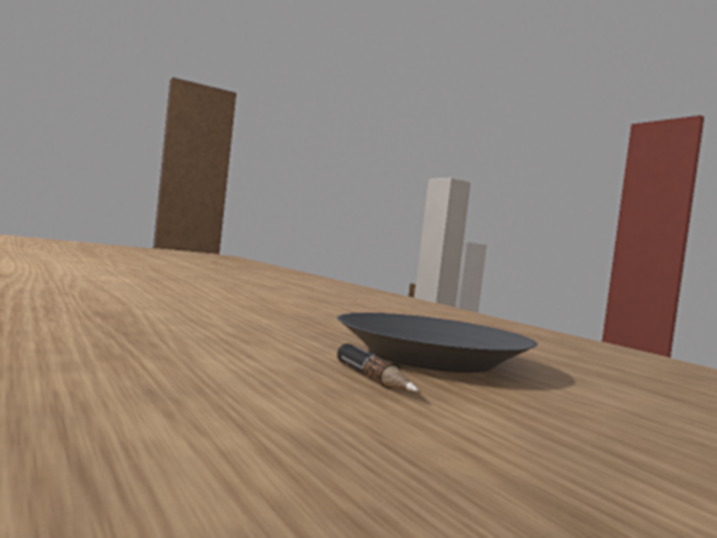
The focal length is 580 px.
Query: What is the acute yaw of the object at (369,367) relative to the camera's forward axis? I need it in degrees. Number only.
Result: 27
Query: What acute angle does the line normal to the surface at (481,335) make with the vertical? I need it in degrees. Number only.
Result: 35
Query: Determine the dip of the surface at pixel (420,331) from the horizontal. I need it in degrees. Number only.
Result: 32
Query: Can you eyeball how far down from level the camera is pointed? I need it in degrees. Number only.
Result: 2
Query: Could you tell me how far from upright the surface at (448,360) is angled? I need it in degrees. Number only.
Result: 53
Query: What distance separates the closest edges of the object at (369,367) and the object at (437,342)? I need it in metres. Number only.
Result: 0.013
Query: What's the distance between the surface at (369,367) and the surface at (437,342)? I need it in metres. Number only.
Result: 0.165
